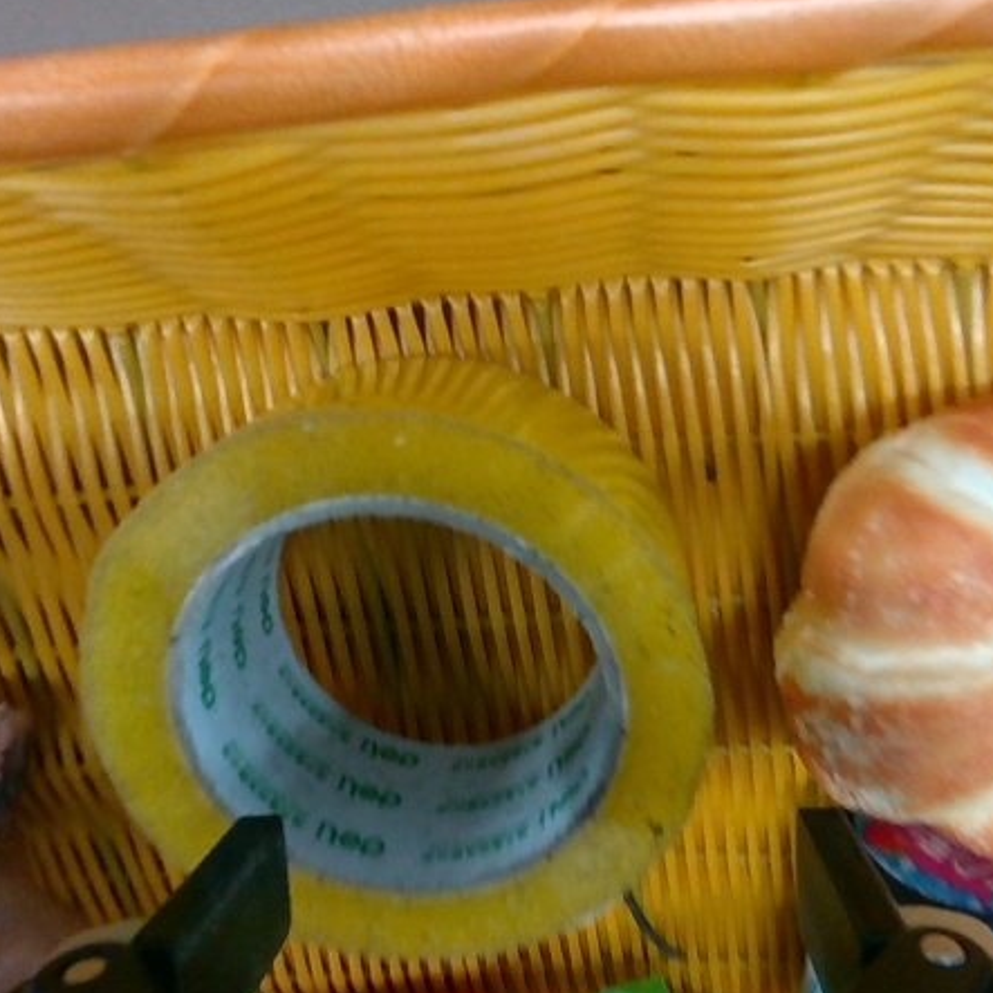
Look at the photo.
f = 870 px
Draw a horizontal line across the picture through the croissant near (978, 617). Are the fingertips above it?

No.

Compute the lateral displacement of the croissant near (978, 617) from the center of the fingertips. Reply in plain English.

For the fingers to line up with the croissant near (978, 617), the hand should shift 0.076 m right.

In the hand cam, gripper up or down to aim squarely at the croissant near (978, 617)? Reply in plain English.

In this camera frame, the fingers aim at the croissant near (978, 617) once they move up.

